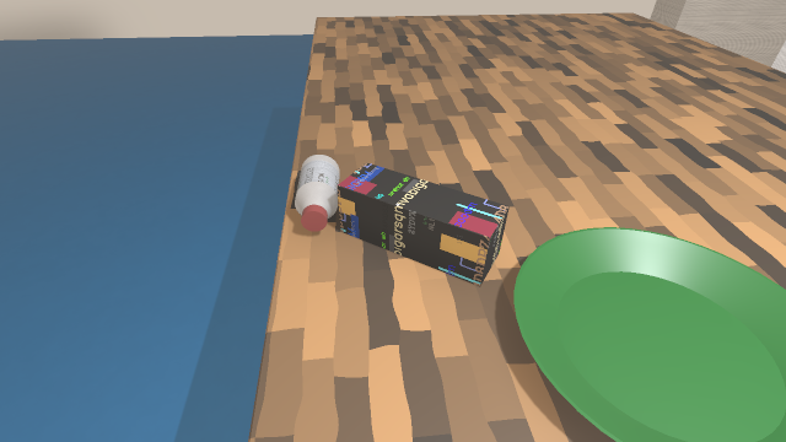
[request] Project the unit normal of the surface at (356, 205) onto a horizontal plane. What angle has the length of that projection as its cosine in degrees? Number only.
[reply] 0
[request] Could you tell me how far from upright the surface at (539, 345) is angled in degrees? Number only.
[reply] 58
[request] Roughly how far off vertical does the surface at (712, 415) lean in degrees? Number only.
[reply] 90
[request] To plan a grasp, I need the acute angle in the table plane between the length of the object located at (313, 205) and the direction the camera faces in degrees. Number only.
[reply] 4
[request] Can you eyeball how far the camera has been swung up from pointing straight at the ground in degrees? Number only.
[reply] 52
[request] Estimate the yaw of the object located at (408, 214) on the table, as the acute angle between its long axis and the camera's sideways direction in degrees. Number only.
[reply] 30
